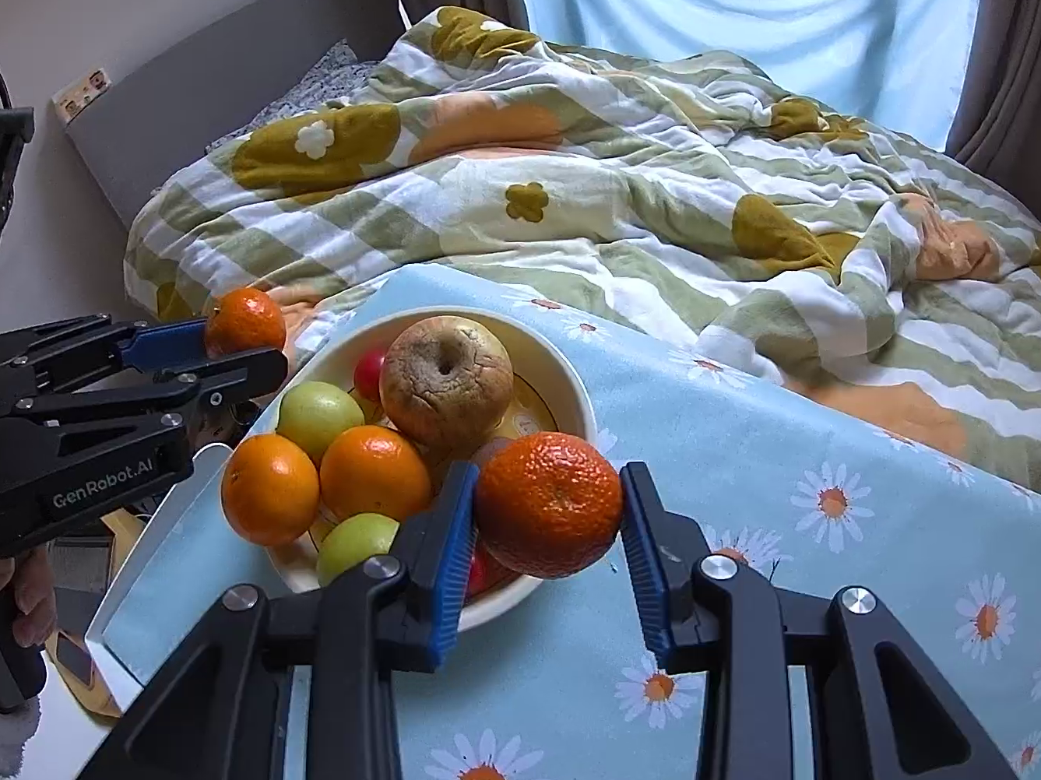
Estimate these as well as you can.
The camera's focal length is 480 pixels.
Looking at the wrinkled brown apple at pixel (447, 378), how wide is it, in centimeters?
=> That'd be about 7.1 centimeters.
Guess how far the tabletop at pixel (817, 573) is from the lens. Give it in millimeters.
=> Its depth is about 210 millimeters.
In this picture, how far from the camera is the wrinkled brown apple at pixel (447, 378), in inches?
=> Roughly 9.4 inches from the viewpoint.
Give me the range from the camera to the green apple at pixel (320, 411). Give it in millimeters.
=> Its depth is about 244 millimeters.
